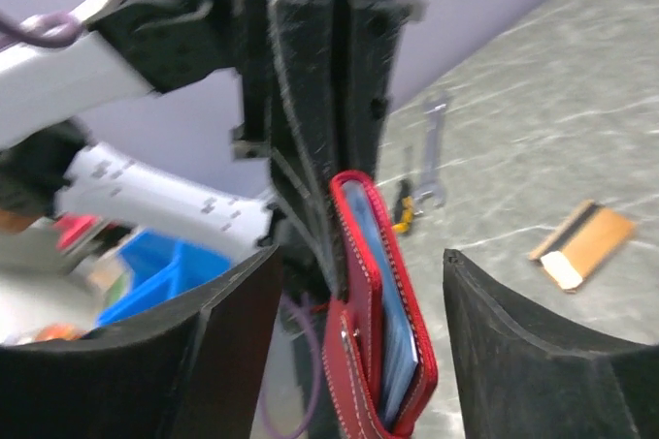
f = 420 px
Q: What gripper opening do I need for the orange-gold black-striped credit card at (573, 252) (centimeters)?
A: 5.7
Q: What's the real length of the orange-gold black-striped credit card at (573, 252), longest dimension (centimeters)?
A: 9.0
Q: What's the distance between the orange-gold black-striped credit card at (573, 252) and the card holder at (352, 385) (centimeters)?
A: 33.1
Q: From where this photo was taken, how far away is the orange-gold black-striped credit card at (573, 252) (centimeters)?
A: 41.7
